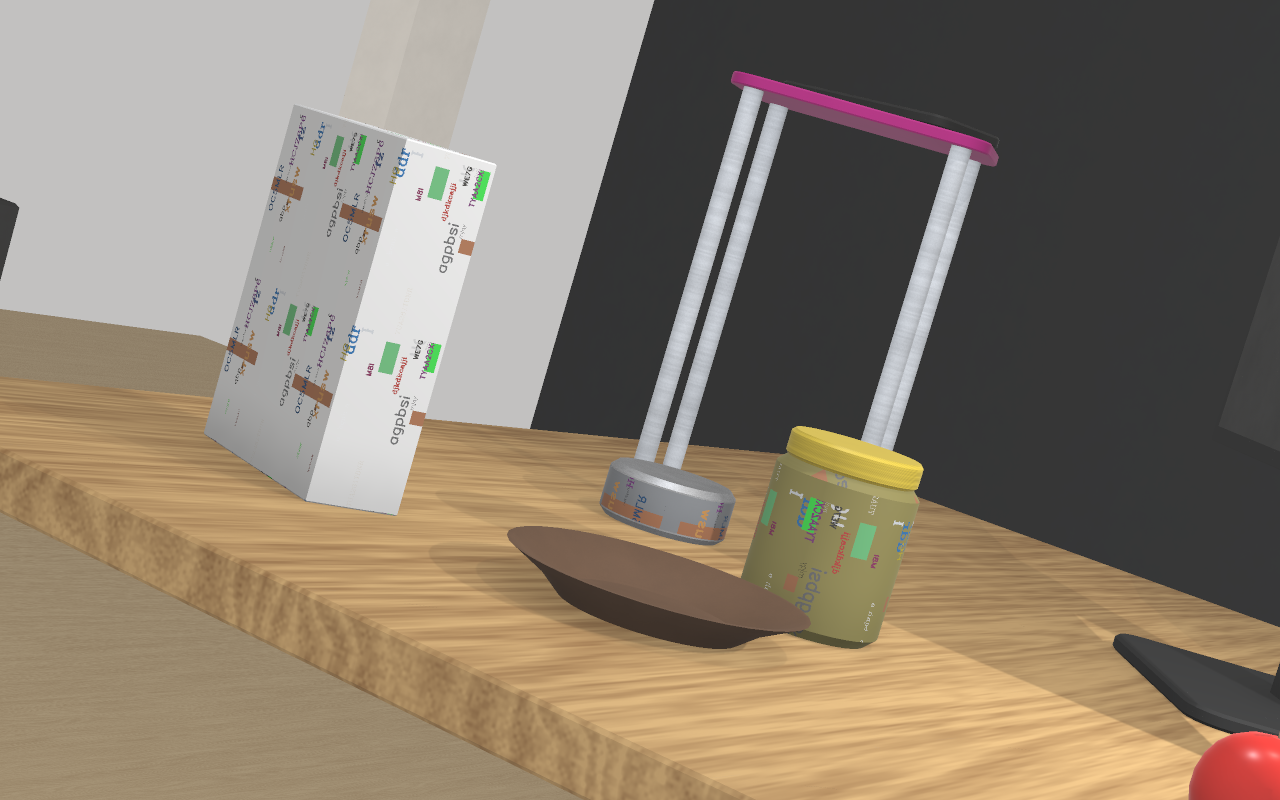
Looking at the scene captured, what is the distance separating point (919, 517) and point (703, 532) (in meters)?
0.55

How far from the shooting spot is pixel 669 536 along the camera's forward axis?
134.2 centimetres

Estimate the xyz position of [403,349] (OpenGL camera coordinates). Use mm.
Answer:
(-126, 27, -1126)

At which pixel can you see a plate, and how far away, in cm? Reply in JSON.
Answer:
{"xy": [657, 588], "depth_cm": 113.1}

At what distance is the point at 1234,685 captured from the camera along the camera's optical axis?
135.9 centimetres

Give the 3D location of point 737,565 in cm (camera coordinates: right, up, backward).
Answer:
(6.1, -10.3, -131.8)

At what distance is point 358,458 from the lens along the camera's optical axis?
44.36 inches

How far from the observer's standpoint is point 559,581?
40.80 inches

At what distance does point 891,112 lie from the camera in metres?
1.41

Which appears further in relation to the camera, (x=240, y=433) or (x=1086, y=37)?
(x=1086, y=37)

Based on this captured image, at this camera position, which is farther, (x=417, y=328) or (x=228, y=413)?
(x=228, y=413)

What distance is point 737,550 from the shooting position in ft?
4.52

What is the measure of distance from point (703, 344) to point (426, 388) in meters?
0.43

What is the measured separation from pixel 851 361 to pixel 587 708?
4.37m

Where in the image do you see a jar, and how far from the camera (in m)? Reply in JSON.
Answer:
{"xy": [835, 533], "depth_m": 1.131}

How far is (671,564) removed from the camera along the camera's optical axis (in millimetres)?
1150

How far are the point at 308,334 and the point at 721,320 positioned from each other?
1.514 feet

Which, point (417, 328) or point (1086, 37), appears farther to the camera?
point (1086, 37)

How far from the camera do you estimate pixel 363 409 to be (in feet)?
3.68
